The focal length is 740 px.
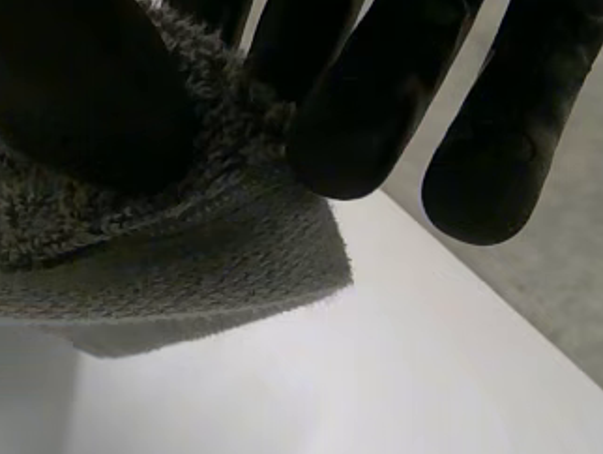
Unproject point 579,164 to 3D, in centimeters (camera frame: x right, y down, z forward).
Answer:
(23.5, -5.3, 64.6)

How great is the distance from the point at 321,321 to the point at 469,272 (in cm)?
28.8

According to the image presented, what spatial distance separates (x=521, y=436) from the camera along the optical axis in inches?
19.89

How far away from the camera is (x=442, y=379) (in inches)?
19.21

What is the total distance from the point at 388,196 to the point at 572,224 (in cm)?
16.2

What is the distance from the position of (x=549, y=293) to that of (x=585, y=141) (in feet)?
0.46

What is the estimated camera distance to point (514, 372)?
57.6cm

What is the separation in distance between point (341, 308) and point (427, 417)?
0.277 feet

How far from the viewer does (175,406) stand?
311 mm

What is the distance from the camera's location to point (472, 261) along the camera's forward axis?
0.70m

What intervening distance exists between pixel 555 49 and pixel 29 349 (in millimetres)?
237

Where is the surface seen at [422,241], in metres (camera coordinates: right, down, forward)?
(0.107, 0.013, 0.673)

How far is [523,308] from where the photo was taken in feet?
2.28

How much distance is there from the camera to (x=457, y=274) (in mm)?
664

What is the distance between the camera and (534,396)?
570 millimetres

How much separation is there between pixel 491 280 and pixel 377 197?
13.1 centimetres

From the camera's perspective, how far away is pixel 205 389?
13.05 inches

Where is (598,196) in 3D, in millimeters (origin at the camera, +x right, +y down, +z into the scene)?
(252, -26, 649)
